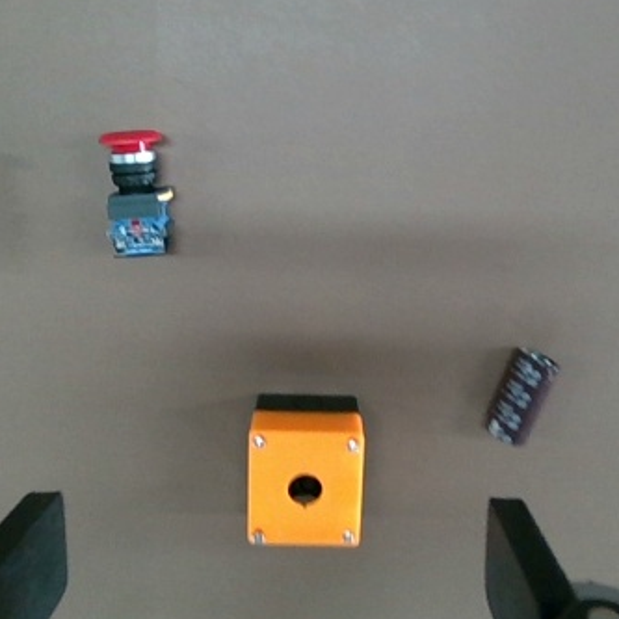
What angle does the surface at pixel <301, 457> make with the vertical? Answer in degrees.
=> 86°
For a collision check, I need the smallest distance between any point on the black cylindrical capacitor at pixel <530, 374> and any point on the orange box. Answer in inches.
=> 4 in
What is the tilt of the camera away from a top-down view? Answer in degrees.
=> 16°
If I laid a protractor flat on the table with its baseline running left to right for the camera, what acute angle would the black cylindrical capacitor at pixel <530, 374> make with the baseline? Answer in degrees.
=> 67°
